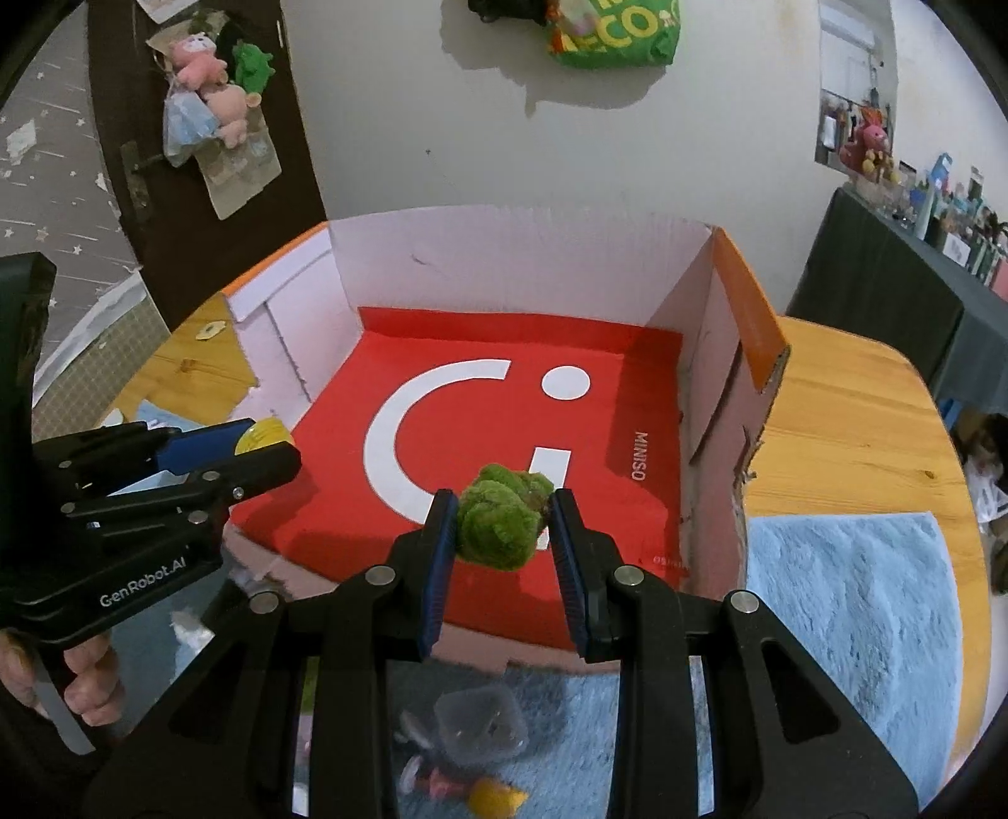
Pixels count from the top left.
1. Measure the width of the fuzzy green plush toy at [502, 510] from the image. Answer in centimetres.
2.4
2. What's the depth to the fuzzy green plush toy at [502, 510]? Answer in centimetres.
10.0
